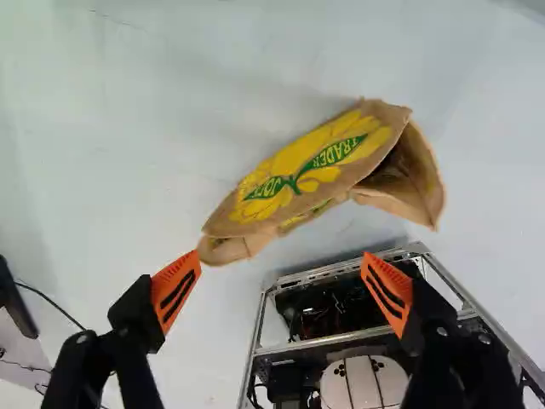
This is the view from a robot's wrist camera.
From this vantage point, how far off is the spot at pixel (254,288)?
86.7 centimeters
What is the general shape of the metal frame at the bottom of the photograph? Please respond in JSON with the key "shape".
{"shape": "rectangular"}
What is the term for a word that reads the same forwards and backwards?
Such a word is called a palindrome.
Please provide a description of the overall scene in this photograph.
A crumpled brown bag with a yellow and green printed design lies on a pale, smooth surface. Two black gripper fingers with orange tips extend into view from the lower part of the image. Between them is a metal-framed assembly containing dark components and a white rounded part, while a black object and thin cables appear at the left edge.
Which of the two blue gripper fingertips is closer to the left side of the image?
Neither fingertip is blue, as both are orange with black markings.
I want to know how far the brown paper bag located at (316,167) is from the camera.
39.0 centimeters
